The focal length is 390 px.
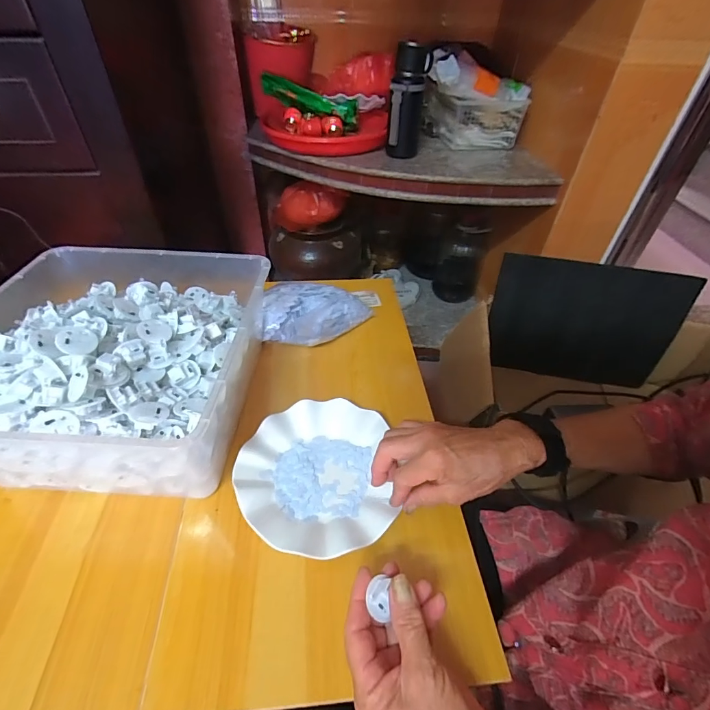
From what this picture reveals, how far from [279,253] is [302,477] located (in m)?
0.97

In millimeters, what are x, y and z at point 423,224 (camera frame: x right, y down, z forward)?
(238, -451, 1343)

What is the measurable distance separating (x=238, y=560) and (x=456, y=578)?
0.21m

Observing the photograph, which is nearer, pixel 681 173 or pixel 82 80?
pixel 82 80

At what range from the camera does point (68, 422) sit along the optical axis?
13.01 inches

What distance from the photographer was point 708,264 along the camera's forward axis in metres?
1.75

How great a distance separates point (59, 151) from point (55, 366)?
0.47 m

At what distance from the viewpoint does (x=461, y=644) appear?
0.34m

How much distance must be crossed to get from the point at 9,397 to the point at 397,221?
1218mm

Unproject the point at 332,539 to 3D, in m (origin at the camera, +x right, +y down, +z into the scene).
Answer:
(-0.022, 0.182, 0.383)

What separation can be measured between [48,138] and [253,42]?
0.69 metres

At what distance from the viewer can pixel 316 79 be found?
1172 millimetres

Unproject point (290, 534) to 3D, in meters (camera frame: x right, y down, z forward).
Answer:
(-0.063, 0.177, 0.384)

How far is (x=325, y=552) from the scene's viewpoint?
1.212 ft

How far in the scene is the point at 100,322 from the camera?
1.282 feet

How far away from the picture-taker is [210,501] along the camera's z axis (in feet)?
1.37

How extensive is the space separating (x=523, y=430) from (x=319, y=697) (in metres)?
0.29

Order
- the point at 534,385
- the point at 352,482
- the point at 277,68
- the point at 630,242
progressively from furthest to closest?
the point at 277,68, the point at 630,242, the point at 534,385, the point at 352,482

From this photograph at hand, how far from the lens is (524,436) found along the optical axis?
0.37 metres

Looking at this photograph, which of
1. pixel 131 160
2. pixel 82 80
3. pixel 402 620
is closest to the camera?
pixel 402 620

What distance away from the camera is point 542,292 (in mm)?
720

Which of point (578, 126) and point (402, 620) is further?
point (578, 126)

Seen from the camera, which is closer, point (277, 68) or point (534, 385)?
point (534, 385)
